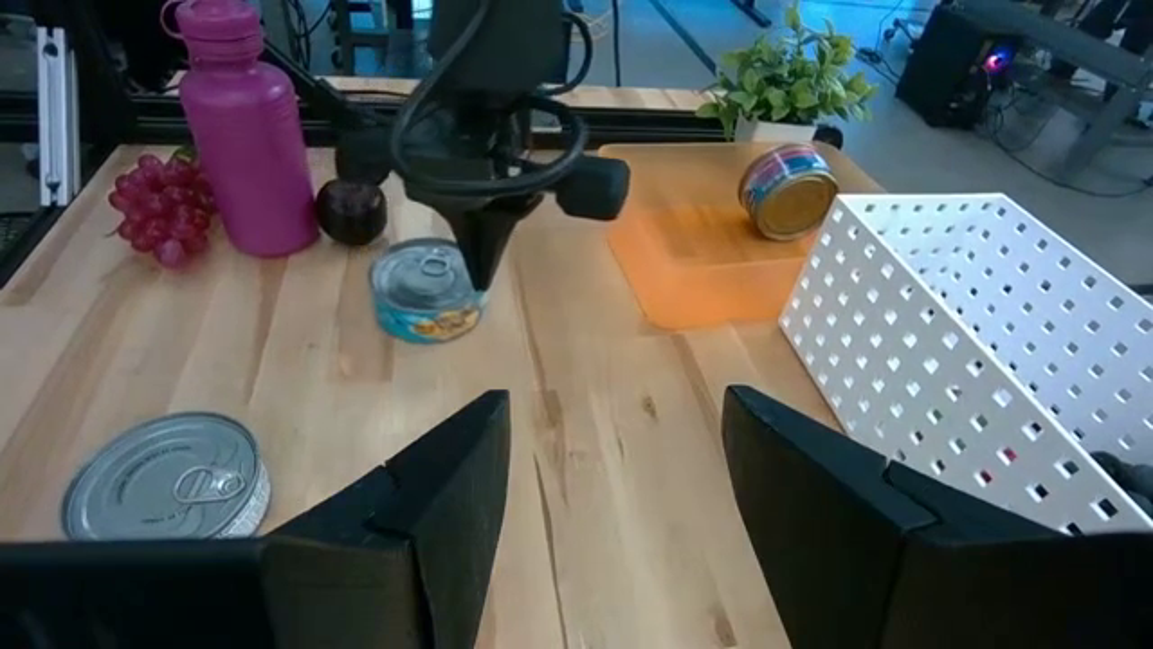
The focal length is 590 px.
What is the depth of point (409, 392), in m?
0.388
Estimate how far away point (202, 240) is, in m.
0.459
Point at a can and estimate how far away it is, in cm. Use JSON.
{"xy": [173, 484], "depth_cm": 29.3}
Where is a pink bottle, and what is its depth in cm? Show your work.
Location: (238, 96)
Opposite edges: (195, 140), (297, 108)
Size in pixels = √((297 - 195)² + (140 - 108)²) = 107 px
True size ≈ 7.2 cm
Distance = focal length · true size / size in pixels = 590 · 7.2 / 107 = 39.7 cm
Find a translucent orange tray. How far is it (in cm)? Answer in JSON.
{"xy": [710, 273], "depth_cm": 42.7}
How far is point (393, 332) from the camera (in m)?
0.423
